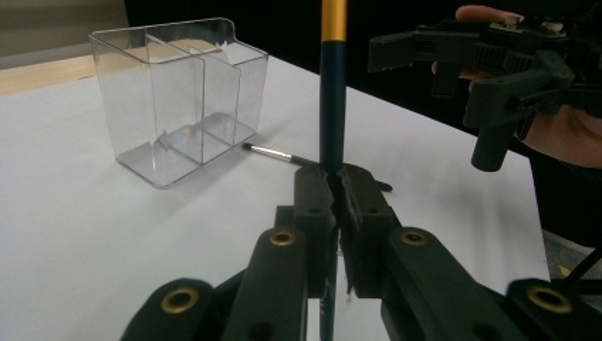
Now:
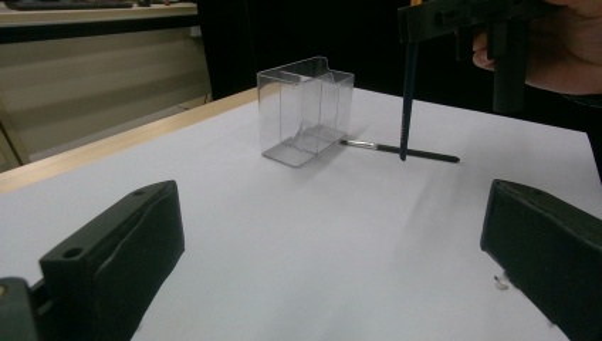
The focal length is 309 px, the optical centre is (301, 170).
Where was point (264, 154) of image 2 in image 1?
[119, 158]
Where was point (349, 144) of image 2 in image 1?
[254, 150]
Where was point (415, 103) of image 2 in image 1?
[355, 96]
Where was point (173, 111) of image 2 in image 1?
[81, 50]
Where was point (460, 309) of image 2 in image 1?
out of view
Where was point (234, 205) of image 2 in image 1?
[22, 262]
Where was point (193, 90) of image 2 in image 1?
[111, 27]
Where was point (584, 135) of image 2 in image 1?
[524, 161]
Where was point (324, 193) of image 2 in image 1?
[191, 241]
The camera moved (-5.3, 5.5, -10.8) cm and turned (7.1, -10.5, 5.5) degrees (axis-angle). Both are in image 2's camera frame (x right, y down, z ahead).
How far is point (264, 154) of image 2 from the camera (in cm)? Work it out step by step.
Match in image 1: (119, 158)
Lens distortion: small
With the camera's turn undone = (119, 158) rotated by (-7.1, 10.5, -5.5) degrees = (189, 209)
Parallax in x = 189 - 264 = -75 px
Pixels from centre = 189 - 301 = -112 px
Depth = (focal length * move right - pixels from centre * move ahead) / parallax = (309 * (-5.3) - (-112) * (-10.8)) / (-75) = (-1637.7 - 1209.6) / (-75) = -2847.3 / (-75) = 38.0 cm
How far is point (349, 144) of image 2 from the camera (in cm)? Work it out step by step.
Match in image 1: (254, 150)
Lens distortion: small
With the camera's turn undone = (254, 150) rotated by (-7.1, 10.5, -5.5) degrees = (311, 190)
Parallax in y = 190 - 144 = 46 px
Pixels from centre = 190 - 170 = 20 px
Depth = (focal length * move down - pixels from centre * move ahead) / parallax = (309 * 5.5 - 20 * (-10.8)) / 46 = (1699.5 - (-216)) / 46 = 1915.5 / 46 = 41.6 cm
